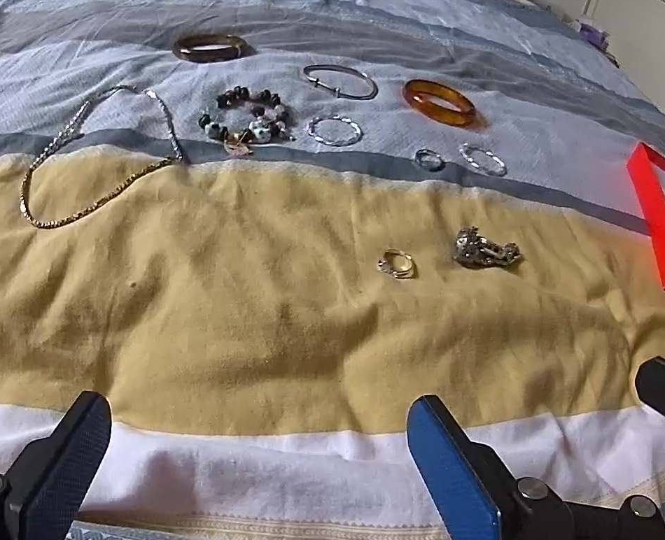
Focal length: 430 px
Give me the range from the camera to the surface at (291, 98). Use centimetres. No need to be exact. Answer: 33 centimetres
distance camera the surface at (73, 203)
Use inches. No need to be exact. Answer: 8 inches
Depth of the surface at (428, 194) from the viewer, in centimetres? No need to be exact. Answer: 28 centimetres
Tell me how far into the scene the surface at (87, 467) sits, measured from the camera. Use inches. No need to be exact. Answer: 3 inches
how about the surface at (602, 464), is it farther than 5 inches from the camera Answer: yes
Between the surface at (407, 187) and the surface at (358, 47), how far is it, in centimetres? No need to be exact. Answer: 26 centimetres
